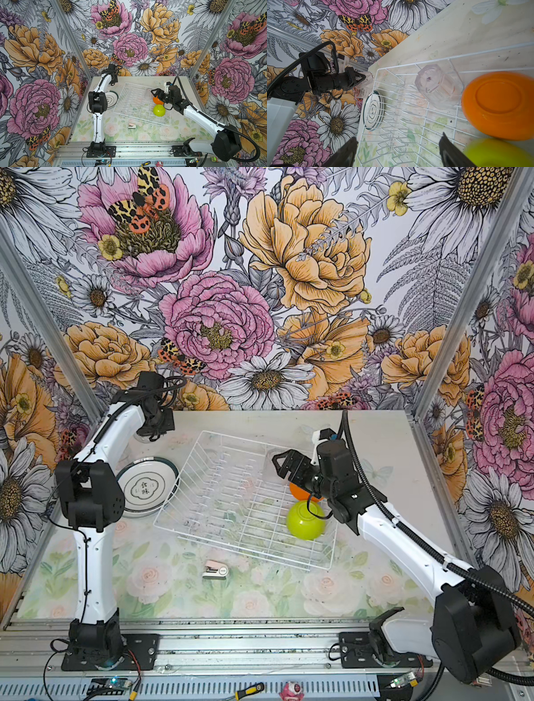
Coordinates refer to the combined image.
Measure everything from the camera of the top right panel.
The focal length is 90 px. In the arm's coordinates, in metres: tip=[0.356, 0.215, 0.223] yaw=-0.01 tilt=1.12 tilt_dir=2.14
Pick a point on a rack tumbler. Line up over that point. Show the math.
Rack tumbler: at (437, 86)
Spot straight below the gripper: (461, 133)
Gap right in the image ≈ 0.007 m, after correcting for the viewing angle (in raw pixels, the point is left of the landing spot)
Gap up in the image ≈ 0.083 m
Image right, in the arm's axes = (cos(yaw), sin(yaw)) = (cos(-0.01), sin(-0.01)) = (1.000, -0.010)
Image up, in the arm's axes = (-sin(yaw), cos(yaw)) = (0.010, 1.000)
Move = gap right * image right + gap up * image up = 0.007 * (1.000, -0.010) + 0.083 * (0.010, 1.000) = (0.008, 0.083) m
Target = tip + move = (0.356, 0.215) + (0.008, 0.083) = (0.364, 0.298) m
Distance to move = sqrt(0.008^2 + 0.083^2) = 0.083 m
Already lined up (within 0.02 m)? 0.083 >= 0.02, so no
